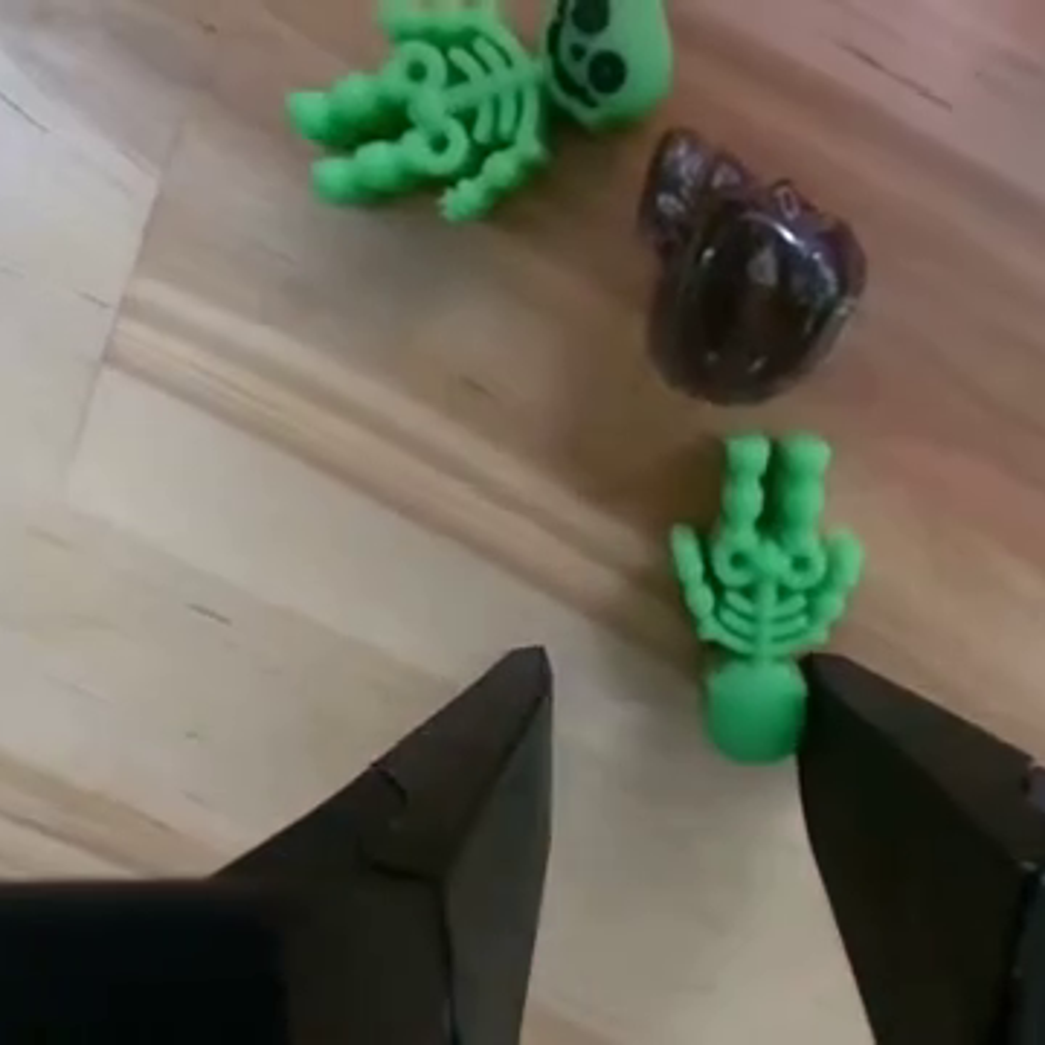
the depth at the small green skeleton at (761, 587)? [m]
0.093 metres
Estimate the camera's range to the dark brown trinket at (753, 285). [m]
0.077 metres
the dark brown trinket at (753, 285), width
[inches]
0.7 inches
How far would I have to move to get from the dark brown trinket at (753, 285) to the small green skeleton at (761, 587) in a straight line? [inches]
1.2 inches
